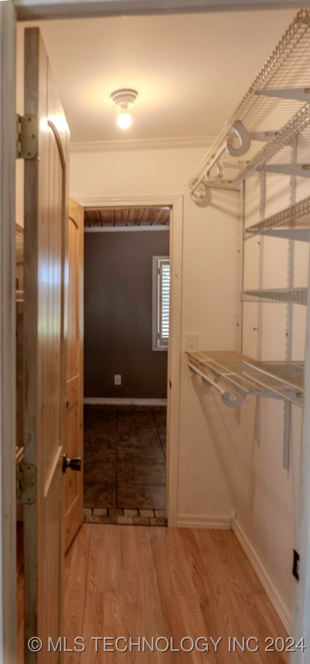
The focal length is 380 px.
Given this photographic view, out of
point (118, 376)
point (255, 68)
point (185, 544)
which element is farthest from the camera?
point (118, 376)

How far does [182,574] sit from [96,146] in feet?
8.58

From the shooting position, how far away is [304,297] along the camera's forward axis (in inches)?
44.5

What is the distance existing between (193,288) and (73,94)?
4.17 ft

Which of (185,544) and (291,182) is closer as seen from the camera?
(291,182)

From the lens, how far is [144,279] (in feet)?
17.4

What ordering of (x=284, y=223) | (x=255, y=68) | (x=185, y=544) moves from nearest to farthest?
(x=284, y=223), (x=255, y=68), (x=185, y=544)

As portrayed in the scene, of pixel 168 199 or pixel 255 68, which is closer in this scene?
pixel 255 68

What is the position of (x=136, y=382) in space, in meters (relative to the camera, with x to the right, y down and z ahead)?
(-0.27, 0.73, 5.43)

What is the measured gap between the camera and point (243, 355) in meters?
2.37

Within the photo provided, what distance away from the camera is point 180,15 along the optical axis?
132 centimetres

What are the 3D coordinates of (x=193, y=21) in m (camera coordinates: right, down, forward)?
(0.13, -1.10, 1.33)

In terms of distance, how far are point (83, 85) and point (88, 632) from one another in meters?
2.50

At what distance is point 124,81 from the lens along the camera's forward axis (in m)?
1.74

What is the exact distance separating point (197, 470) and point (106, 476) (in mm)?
1111

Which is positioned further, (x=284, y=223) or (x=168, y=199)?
(x=168, y=199)

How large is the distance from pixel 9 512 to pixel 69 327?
158 centimetres

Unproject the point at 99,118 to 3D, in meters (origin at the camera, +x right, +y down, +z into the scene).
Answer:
(-0.31, -1.19, 2.11)

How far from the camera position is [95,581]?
2.01 metres

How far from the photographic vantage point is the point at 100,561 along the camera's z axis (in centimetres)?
217

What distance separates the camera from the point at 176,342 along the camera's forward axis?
8.24 feet

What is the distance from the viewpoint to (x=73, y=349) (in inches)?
94.0

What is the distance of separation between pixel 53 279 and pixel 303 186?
1.14 meters
